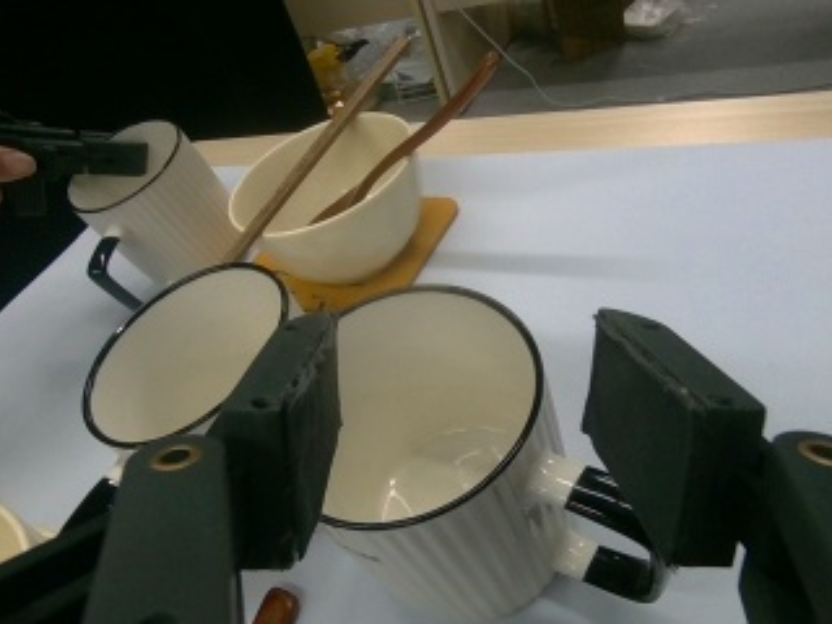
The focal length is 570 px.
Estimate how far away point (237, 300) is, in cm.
24.9
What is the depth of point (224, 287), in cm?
24.7
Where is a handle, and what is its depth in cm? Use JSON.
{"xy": [105, 248], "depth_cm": 36.3}
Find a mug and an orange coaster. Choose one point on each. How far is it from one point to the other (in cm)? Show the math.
Mug: pixel (157, 217), depth ≈ 35.8 cm
Orange coaster: pixel (422, 248), depth ≈ 36.0 cm
Gap across the image ≈ 17.0 cm
Depth gap = 36.0 − 35.8 = 0.2 cm
Total distance = √(gap across the image² + depth gap²) = √(17.0² + 0.2²) = 17.0 cm
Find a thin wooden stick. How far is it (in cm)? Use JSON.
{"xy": [391, 58], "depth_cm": 39.7}
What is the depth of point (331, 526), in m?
0.148
